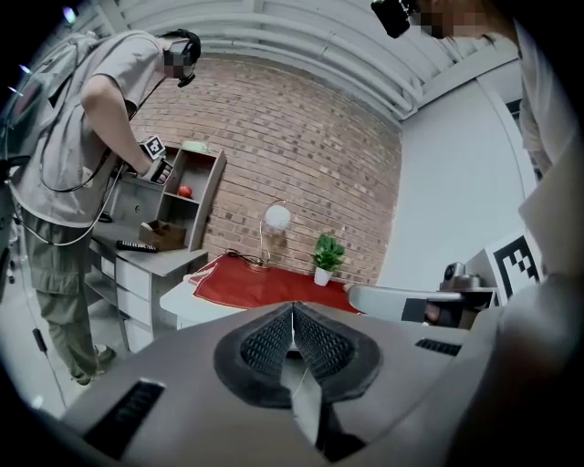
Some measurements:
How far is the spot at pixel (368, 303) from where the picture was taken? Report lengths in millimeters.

Maybe 111 mm.

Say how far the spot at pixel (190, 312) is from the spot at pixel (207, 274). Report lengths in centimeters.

Looks like 21.5 cm.

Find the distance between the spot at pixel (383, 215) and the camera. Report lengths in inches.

About 42.6 in.

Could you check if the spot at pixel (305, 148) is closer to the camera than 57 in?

Yes.

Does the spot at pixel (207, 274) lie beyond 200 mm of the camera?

Yes.

